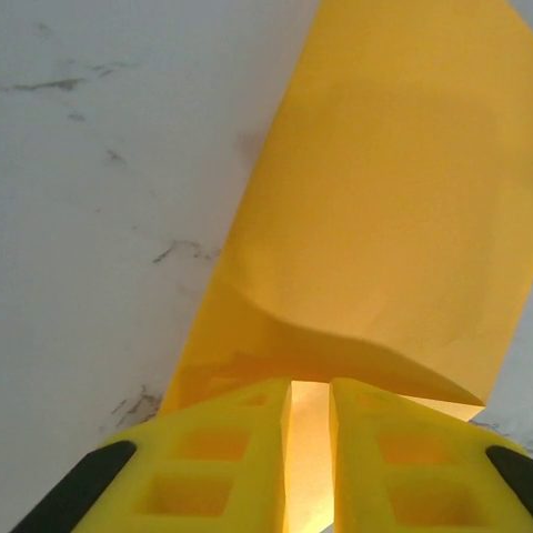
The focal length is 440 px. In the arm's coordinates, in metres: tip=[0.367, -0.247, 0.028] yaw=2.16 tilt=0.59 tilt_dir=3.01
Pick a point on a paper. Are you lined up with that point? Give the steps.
Paper: at (415, 169)
Where the gripper would land: (289, 379)
Error right in the picture ≈ 0.034 m
Error up in the picture ≈ 0.053 m
Picture right, in the arm's axes = (cos(yaw), sin(yaw)) = (cos(2.16), sin(2.16)) = (-0.556, 0.831)
Picture up, in the arm's axes = (-sin(yaw), cos(yaw)) = (-0.831, -0.556)
Move = error right × picture right + error up × picture up = 0.034 × (-0.556, 0.831) + 0.053 × (-0.831, -0.556) = (-0.063, -0.001) m
Goal = tip + move = (0.367, -0.247) + (-0.063, -0.001) = (0.304, -0.248) m
Distance to move = √((-0.063)² + (-0.001)²) = 0.063 m
Lined up (within 0.02 m)? 0.063 ≥ 0.02, so no
